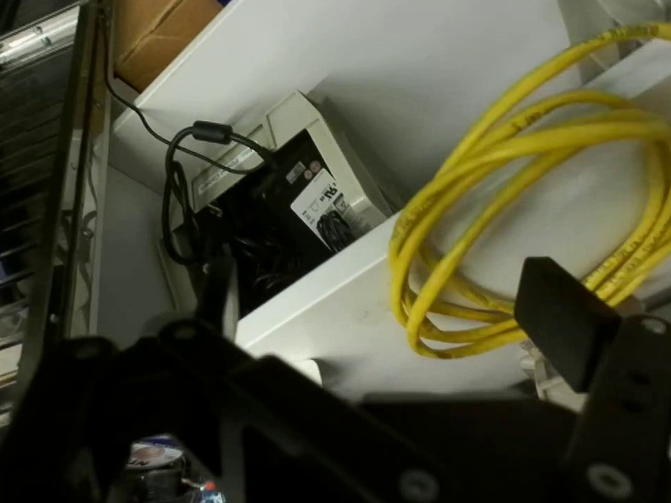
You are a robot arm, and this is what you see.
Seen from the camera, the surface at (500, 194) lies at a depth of 198 mm.
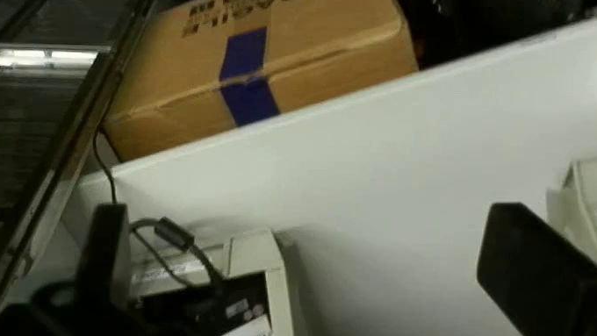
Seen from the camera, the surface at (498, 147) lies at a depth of 583 mm.
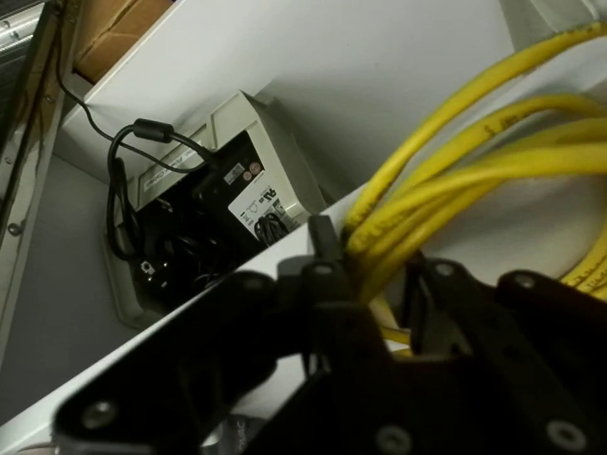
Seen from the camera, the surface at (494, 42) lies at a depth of 476 mm.
